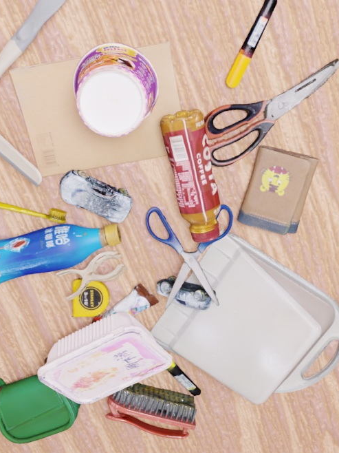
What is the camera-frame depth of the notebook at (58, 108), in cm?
84.4
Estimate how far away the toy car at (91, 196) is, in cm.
88.1
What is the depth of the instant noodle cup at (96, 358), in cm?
95.5
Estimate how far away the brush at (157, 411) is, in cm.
102.6
